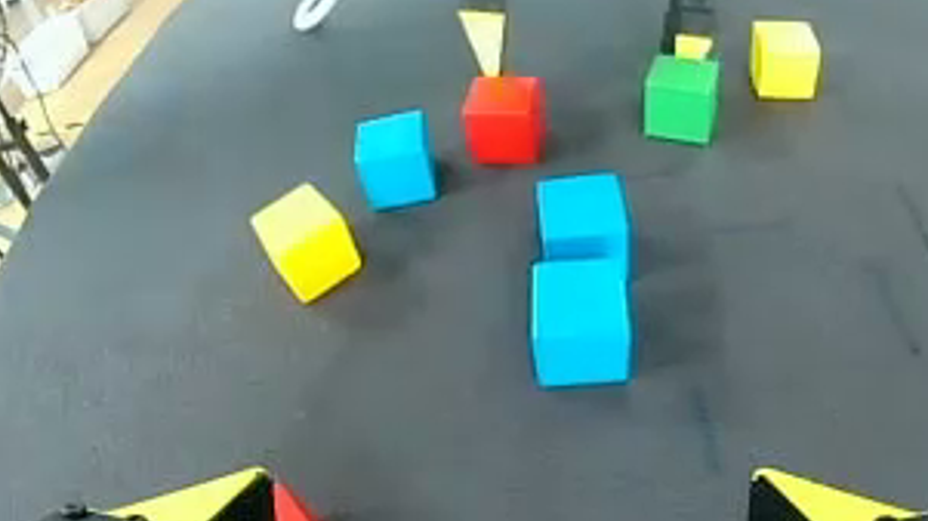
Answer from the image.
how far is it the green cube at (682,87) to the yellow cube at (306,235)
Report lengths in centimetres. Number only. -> 17.2
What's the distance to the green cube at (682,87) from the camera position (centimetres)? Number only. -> 28.0
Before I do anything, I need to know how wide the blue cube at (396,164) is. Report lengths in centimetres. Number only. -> 3.2
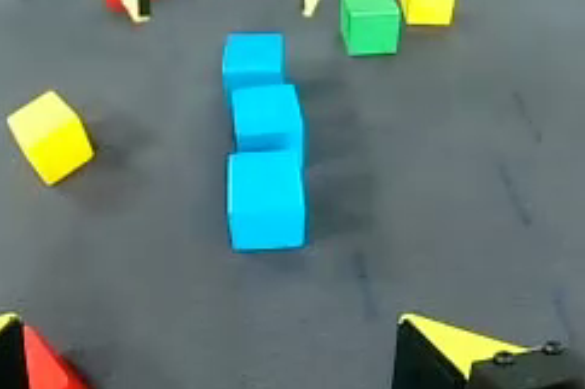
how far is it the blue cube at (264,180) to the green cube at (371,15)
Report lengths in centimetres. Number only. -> 13.4
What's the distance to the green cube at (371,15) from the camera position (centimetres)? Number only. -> 27.9
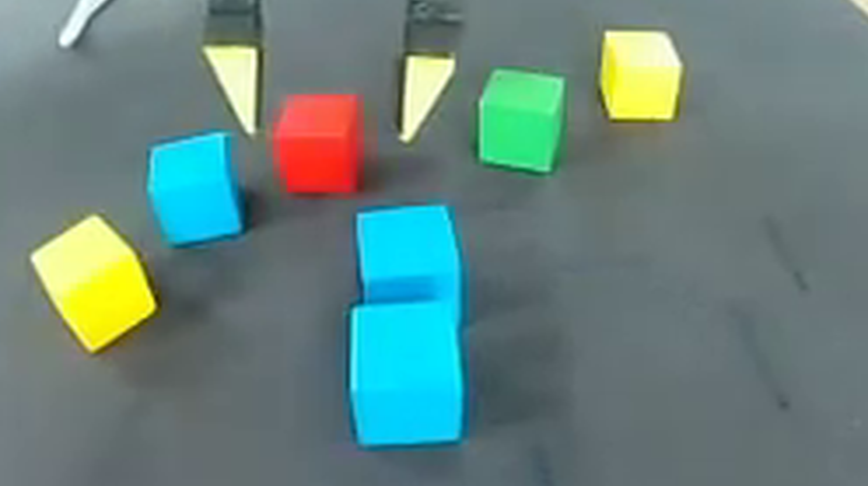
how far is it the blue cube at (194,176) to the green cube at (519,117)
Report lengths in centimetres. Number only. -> 12.8
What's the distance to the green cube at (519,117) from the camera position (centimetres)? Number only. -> 28.2
